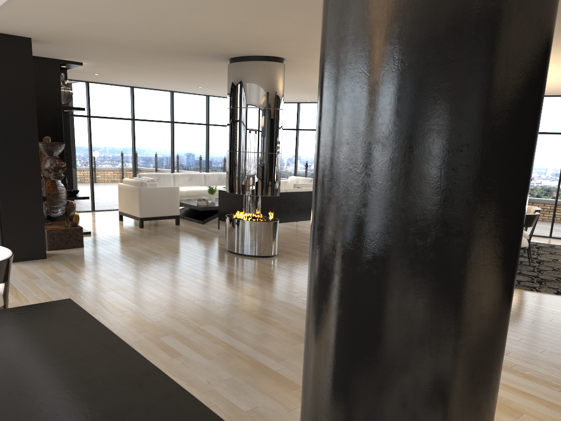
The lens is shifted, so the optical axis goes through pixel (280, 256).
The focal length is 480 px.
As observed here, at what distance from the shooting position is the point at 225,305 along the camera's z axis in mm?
4901

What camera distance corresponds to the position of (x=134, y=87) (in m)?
10.8

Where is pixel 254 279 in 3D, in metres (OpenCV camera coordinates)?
(-0.32, 0.27, 5.88)

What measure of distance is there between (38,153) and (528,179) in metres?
5.94

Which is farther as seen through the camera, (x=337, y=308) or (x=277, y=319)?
(x=277, y=319)

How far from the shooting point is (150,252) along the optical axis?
7.02 m

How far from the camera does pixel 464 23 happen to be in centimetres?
165

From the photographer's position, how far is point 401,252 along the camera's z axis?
1.84 m

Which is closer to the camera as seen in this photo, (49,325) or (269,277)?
(49,325)

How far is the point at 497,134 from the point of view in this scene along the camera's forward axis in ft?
5.74

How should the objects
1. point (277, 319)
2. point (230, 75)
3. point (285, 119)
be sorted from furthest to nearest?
point (285, 119) → point (230, 75) → point (277, 319)

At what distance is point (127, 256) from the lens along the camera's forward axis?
6.74 meters

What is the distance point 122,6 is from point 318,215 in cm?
341

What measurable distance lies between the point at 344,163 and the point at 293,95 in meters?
9.88

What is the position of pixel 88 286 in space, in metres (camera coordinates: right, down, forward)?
(-2.11, 0.33, 5.32)

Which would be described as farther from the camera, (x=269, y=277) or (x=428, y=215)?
(x=269, y=277)

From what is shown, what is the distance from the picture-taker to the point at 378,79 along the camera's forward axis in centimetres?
175

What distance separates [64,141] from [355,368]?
7937 millimetres

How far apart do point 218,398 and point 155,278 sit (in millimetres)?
2931

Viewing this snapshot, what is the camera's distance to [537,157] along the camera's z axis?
9.59 m

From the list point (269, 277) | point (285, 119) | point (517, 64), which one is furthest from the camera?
point (285, 119)

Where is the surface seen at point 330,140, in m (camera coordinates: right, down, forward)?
(0.20, -0.46, 1.91)

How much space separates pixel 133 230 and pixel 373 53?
757 centimetres
